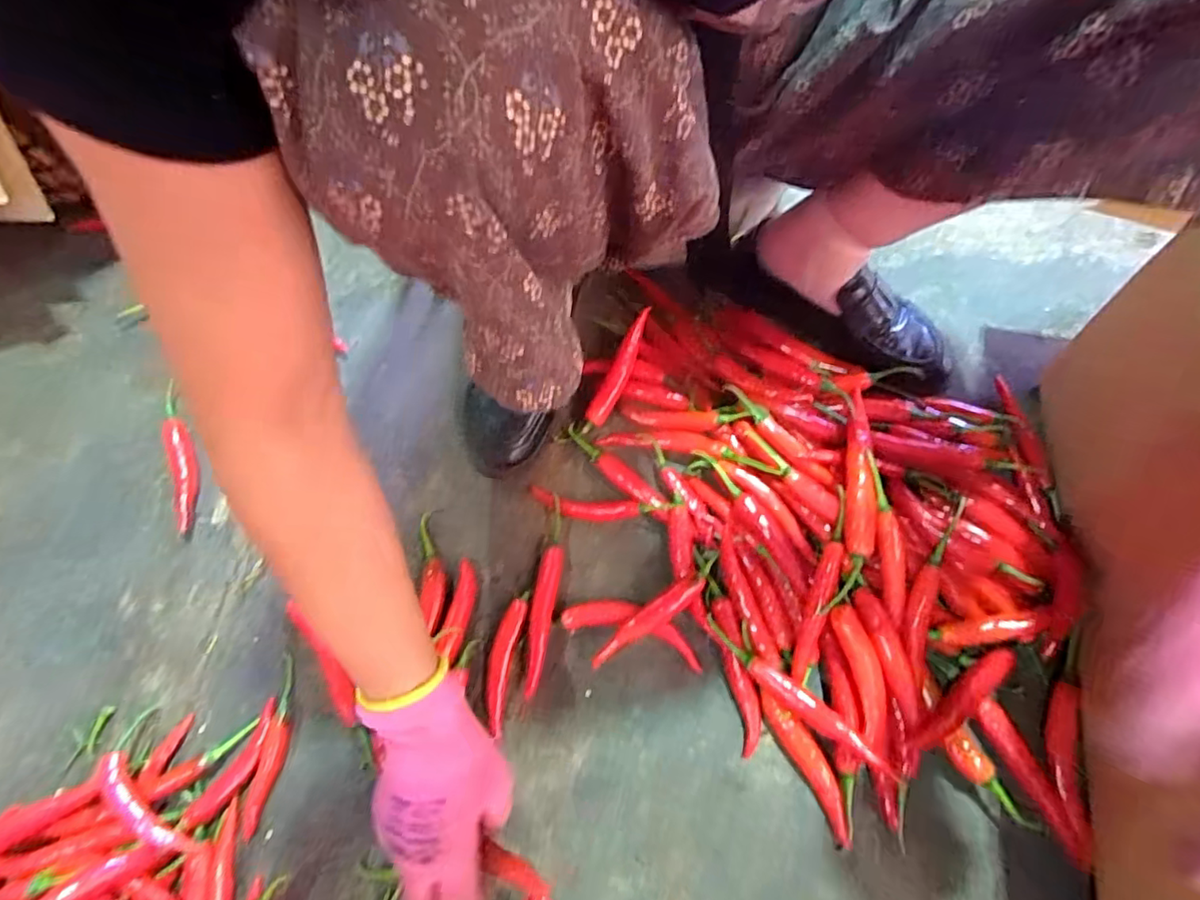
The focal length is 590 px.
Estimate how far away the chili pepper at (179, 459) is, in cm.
57.9
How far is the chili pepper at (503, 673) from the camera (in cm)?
50.0
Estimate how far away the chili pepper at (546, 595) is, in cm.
52.0
